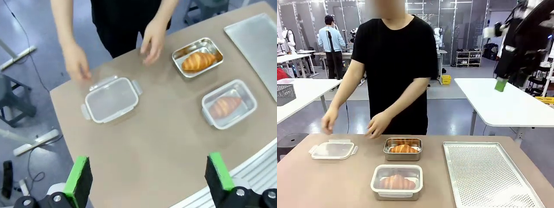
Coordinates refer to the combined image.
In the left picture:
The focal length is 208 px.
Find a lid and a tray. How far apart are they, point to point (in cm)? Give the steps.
Lid: at (110, 99), depth ≈ 76.7 cm
Tray: at (269, 53), depth ≈ 82.3 cm
Difference across the image ≈ 72.4 cm
Depth difference = 82.3 − 76.7 = 5.6 cm
Total distance = √(difference across the image² + depth difference²) = √(72.4² + 5.6²) = 72.6 cm
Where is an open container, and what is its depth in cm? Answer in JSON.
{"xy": [198, 57], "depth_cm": 76.7}
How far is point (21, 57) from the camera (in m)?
1.899
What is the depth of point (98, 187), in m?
0.667
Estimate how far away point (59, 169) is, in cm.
155.3
